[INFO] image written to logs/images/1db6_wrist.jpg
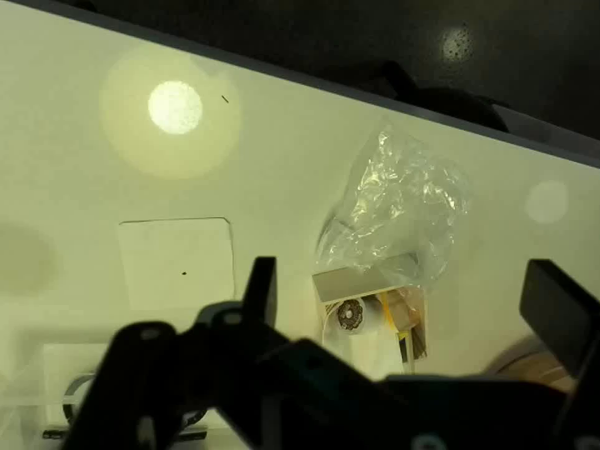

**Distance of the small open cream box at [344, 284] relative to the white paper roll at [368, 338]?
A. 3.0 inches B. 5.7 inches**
A

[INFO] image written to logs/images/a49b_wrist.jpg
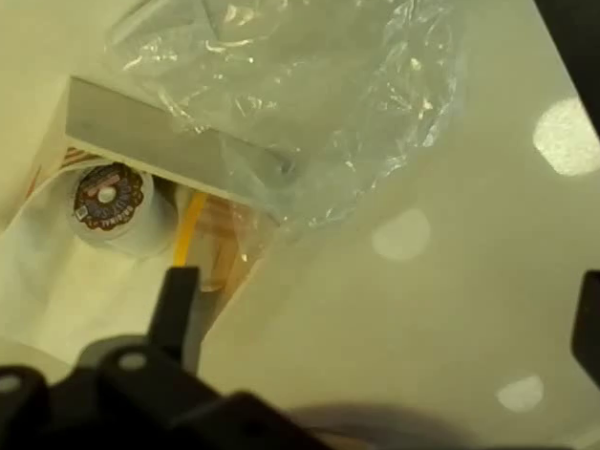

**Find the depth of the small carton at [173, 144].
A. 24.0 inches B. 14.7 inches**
B

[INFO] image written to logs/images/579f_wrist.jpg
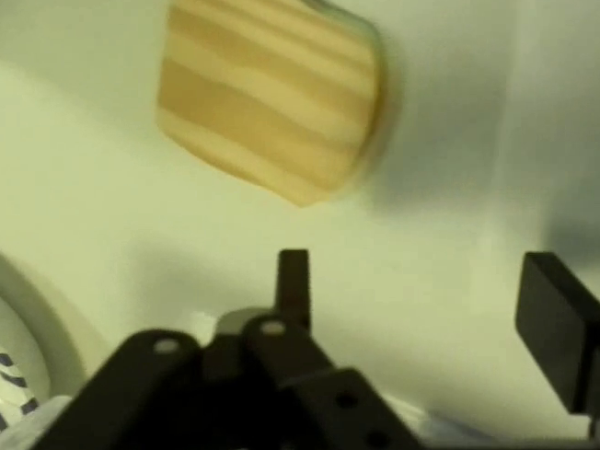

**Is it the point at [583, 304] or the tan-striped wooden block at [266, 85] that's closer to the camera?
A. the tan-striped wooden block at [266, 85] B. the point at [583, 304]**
B

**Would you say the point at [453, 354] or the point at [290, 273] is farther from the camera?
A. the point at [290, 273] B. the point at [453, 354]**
B

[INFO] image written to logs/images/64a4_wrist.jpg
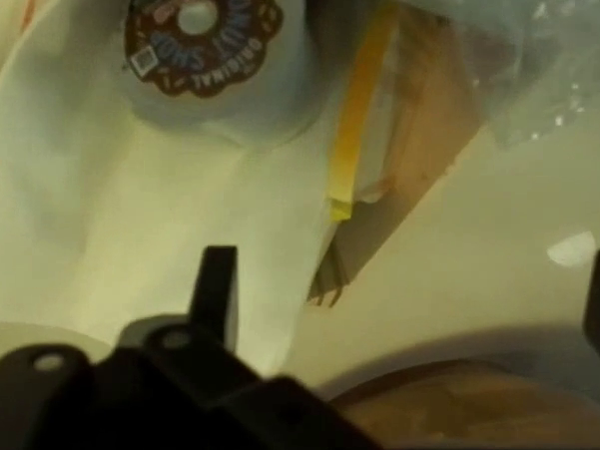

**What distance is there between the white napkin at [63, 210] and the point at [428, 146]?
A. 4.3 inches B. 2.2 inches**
A

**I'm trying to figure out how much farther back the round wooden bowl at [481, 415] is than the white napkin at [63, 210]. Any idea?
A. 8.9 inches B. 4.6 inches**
A

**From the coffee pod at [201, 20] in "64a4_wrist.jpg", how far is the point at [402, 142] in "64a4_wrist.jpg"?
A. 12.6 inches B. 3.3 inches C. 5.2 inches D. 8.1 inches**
B

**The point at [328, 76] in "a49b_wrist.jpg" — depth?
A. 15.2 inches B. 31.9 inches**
A

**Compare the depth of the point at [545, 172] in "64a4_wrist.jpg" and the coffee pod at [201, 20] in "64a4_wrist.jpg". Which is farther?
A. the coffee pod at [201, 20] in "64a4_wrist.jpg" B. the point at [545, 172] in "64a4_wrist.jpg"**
B

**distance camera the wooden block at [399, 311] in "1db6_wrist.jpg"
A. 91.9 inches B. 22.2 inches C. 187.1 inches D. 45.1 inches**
B

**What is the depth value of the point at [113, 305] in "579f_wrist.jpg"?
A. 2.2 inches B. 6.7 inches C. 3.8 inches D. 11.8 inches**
D

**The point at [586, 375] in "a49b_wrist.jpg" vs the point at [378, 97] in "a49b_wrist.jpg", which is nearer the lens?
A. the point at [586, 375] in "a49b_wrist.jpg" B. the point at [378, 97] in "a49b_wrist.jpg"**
B

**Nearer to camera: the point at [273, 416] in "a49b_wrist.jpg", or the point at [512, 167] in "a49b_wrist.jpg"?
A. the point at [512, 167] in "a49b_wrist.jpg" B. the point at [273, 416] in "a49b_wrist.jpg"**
B

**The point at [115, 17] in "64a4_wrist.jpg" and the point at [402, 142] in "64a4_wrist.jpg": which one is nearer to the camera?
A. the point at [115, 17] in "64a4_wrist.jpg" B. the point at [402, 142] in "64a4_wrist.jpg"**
A

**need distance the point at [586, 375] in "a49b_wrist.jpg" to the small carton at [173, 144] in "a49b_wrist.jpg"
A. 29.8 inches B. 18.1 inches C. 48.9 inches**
B

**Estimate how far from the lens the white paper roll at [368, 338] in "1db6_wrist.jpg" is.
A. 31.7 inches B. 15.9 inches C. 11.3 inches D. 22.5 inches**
D

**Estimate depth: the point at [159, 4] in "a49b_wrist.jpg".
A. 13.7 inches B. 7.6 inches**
A

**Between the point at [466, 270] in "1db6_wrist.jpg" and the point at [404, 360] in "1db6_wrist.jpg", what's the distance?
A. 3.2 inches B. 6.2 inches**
B

